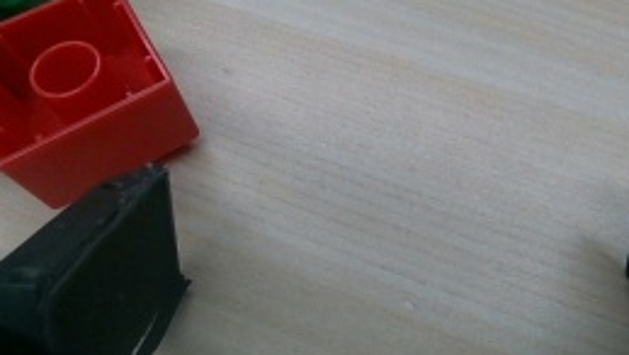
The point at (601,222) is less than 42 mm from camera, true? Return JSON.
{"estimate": false}
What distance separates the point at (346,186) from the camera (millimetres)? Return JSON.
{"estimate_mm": 110}
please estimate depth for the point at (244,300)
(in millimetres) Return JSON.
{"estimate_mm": 101}
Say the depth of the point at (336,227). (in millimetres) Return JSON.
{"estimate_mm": 106}
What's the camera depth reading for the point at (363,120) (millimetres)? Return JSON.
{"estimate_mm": 116}
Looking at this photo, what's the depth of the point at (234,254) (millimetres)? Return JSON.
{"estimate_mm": 105}
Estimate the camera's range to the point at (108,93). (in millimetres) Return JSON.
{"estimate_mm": 101}
